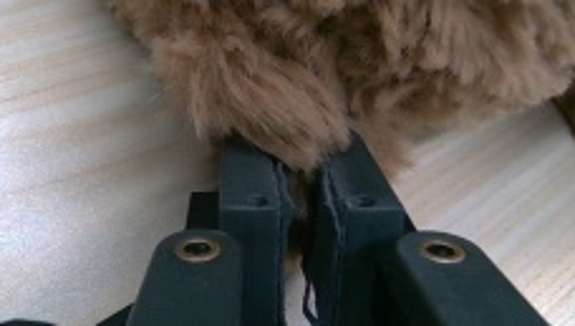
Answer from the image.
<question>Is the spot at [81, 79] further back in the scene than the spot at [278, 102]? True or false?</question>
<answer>True</answer>
